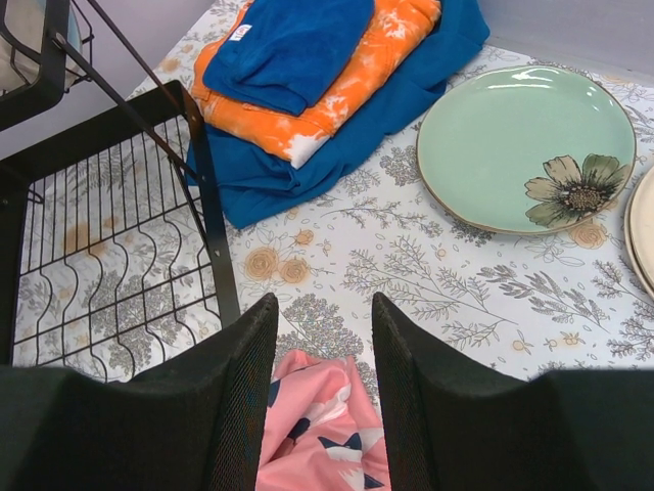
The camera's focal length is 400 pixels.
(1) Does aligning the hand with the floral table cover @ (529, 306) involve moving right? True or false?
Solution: True
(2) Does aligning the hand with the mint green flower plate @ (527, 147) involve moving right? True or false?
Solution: True
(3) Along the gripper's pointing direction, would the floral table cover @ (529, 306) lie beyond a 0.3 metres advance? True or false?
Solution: False
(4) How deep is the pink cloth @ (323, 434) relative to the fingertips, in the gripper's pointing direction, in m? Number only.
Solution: 0.005
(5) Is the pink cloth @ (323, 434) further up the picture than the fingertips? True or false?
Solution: False
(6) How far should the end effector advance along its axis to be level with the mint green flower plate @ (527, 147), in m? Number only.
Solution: 0.258
